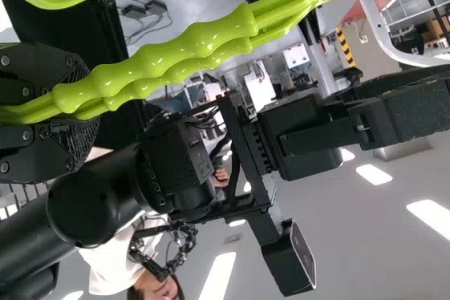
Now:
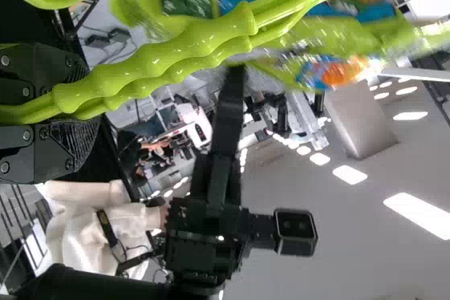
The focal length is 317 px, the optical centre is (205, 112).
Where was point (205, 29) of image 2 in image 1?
moved
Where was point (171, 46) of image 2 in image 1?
moved
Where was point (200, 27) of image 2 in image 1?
moved
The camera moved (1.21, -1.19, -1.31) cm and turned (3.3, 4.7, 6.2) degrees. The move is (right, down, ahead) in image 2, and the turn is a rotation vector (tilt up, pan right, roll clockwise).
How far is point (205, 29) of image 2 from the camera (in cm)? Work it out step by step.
In image 1: it moved, so can't triangulate
Estimated depth ≈ 13.1 cm
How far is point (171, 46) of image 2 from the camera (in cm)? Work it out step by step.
In image 1: it moved, so can't triangulate
Estimated depth ≈ 13.3 cm
